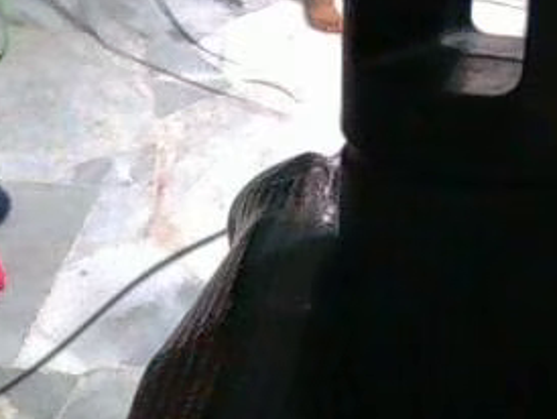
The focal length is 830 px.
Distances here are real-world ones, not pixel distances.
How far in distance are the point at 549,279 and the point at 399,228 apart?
11 millimetres

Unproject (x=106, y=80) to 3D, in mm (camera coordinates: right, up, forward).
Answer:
(-290, 222, 1440)

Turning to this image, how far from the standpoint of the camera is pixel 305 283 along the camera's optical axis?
6.6 cm

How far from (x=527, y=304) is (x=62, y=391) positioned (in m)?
0.982

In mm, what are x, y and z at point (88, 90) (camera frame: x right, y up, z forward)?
(-313, 200, 1412)

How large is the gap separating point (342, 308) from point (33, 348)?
39.89 inches

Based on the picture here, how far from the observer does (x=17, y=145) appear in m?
1.298

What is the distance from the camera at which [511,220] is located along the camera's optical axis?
0.186ft

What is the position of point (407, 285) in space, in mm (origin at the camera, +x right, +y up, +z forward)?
(10, -6, 60)

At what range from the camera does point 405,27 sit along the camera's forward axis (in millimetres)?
62

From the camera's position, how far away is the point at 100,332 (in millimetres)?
1047

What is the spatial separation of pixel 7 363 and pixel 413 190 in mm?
1017

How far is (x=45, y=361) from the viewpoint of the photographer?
39.86 inches

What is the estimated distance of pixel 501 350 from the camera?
0.059 m

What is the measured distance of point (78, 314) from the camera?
1.063m

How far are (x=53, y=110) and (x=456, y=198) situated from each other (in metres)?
1.371

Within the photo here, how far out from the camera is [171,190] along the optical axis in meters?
1.242
